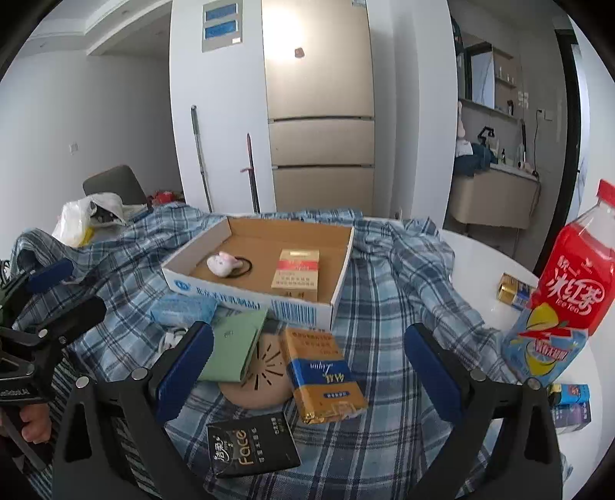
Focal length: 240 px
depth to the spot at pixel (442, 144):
104 centimetres
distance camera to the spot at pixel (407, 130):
120 centimetres
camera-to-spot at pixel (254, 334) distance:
21 centimetres
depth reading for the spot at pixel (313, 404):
14 centimetres
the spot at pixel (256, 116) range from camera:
143 centimetres
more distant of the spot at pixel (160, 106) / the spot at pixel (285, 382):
the spot at pixel (160, 106)
